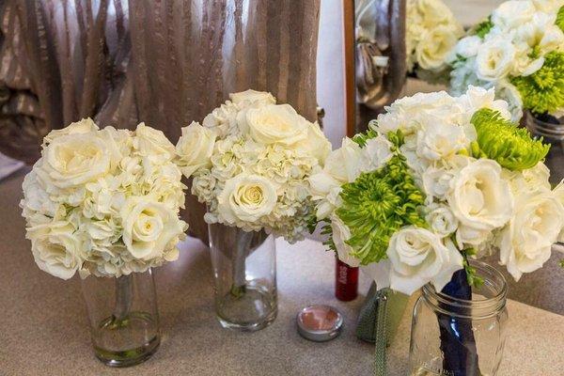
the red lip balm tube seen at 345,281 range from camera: 132.6 cm
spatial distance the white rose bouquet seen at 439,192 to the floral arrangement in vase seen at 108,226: 36.3 cm
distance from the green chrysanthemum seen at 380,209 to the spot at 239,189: 20.4 cm
